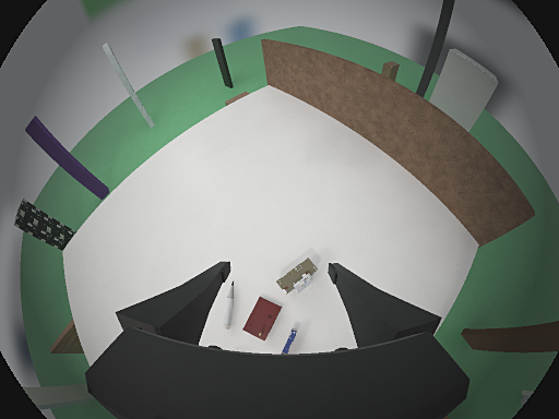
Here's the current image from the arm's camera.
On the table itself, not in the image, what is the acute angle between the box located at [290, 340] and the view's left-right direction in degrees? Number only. 68
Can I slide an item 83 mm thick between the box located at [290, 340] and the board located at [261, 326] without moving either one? No.
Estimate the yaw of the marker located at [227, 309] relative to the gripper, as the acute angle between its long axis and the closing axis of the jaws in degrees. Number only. 84
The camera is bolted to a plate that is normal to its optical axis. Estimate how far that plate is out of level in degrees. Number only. 27
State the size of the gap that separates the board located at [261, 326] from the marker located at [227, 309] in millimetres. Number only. 33
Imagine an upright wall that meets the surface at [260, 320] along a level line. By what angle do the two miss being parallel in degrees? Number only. 90
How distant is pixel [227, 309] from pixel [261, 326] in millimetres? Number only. 90
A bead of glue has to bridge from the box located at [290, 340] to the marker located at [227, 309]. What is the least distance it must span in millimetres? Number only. 136
